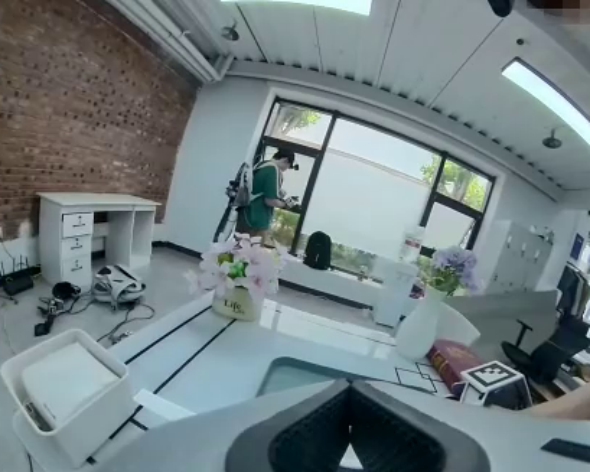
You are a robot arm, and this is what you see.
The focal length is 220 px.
the white bench at (211, 342) z-depth = 40 centimetres
the teal mat at (299, 376) z-depth = 35 centimetres
the white vase at (423, 325) z-depth = 46 centimetres
